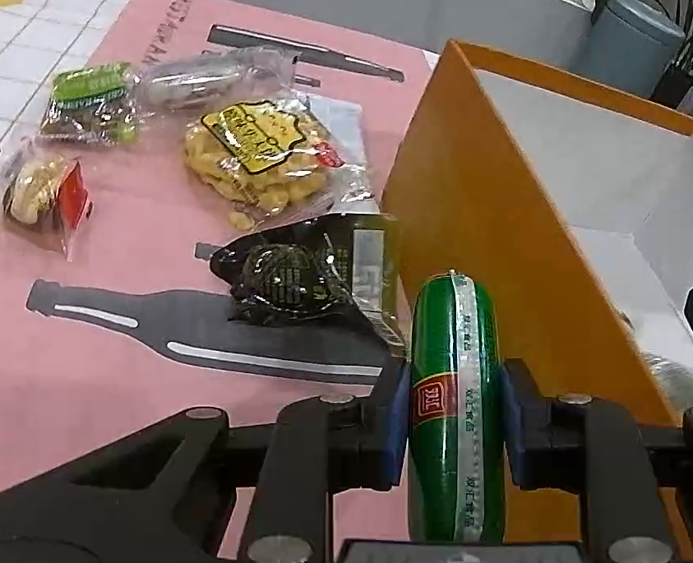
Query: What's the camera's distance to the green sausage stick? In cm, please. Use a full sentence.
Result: From the lens, the green sausage stick is about 12.2 centimetres away.
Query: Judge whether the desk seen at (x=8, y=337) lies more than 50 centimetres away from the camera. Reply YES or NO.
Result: NO
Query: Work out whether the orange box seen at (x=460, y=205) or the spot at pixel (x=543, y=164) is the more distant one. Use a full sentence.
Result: In this photo, of the orange box seen at (x=460, y=205) and the spot at pixel (x=543, y=164), the more distant one is the spot at pixel (x=543, y=164).
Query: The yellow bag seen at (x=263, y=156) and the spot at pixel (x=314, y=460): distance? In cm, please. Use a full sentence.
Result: The vector from the yellow bag seen at (x=263, y=156) to the spot at pixel (x=314, y=460) has a length of 26.2 centimetres.
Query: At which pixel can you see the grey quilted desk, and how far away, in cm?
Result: This photo doesn't show any grey quilted desk.
